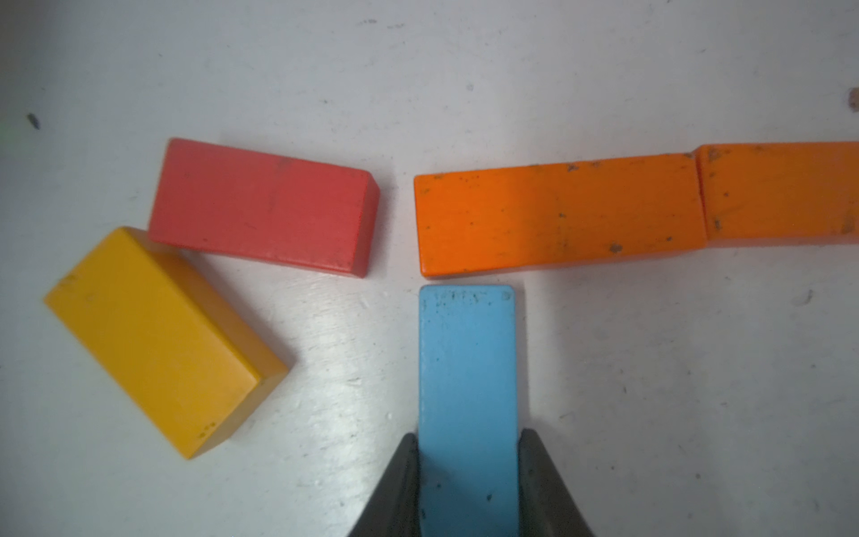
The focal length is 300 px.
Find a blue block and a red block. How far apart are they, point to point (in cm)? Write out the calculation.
Blue block: pixel (467, 362), depth ~ 8.5 cm
Red block: pixel (263, 207), depth ~ 9.0 cm
Difference across the image ~ 7.4 cm
Depth difference = 9.0 - 8.5 = 0.5 cm
Total distance = sqrt(difference across the image**2 + depth difference**2) = sqrt(7.4**2 + 0.5**2) = 7.4 cm
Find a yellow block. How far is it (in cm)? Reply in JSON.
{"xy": [158, 334], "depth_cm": 8.5}
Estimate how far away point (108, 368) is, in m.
0.084
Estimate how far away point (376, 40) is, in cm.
10.9
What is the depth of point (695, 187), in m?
0.094
